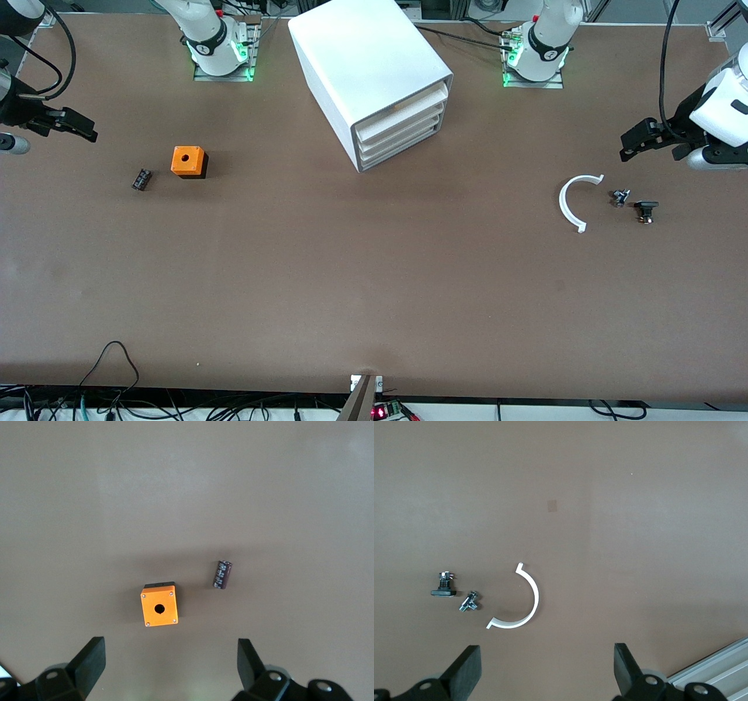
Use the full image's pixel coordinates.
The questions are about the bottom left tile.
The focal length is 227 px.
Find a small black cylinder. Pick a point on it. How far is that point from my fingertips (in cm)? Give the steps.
Where the fingertips would meet: at (173, 643), depth ≈ 16.4 cm
Small black cylinder: at (222, 573), depth ≈ 51.4 cm
Ahead = object depth - fingertip depth = 51.4 - 16.4 = 35.0 cm
Right of the fingertips ≈ 8.8 cm
Down from the fingertips ≈ -3.2 cm
Distance = √(ahead² + right² + down²) = √(35.0² + 8.8² + (-3.2)²) = 36.2 cm
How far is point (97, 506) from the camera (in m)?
0.49
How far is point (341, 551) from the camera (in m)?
0.54
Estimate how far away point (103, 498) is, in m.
0.49
